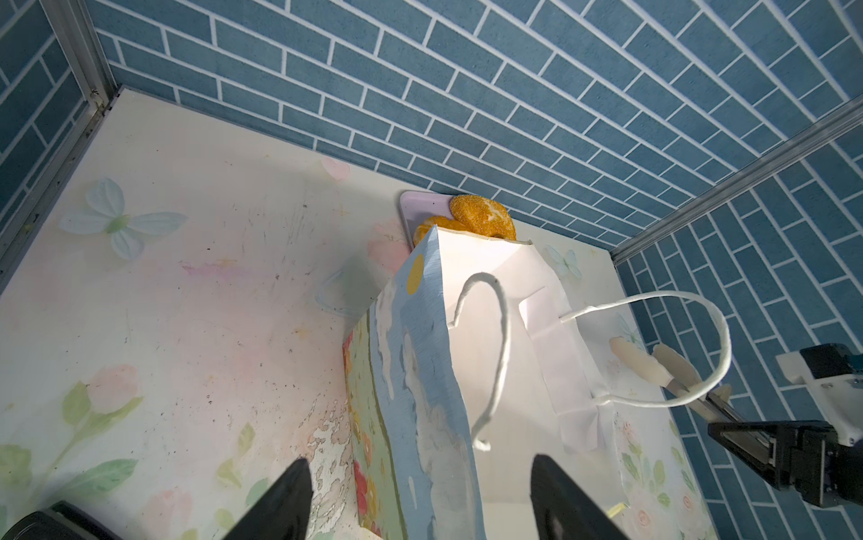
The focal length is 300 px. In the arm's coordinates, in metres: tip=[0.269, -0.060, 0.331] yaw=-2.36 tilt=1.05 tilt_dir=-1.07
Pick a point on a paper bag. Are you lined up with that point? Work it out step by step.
Paper bag: at (436, 488)
Spot straight below the gripper: (294, 481)
Error right in the picture ≈ 0.060 m
Error up in the picture ≈ -0.006 m
Picture right, in the arm's axes = (cos(yaw), sin(yaw)) = (cos(-2.36), sin(-2.36)) = (-0.710, -0.704)
Picture up, in the arm's axes = (-sin(yaw), cos(yaw)) = (0.704, -0.710)
Move = error right × picture right + error up × picture up = 0.060 × (-0.710, -0.704) + (-0.006) × (0.704, -0.710) = (-0.047, -0.038) m
Goal = tip + move = (0.269, -0.060) + (-0.047, -0.038) = (0.222, -0.098) m
Distance to move = √((-0.047)² + (-0.038)²) = 0.060 m
Lined up (within 0.02 m)? 0.060 ≥ 0.02, so no
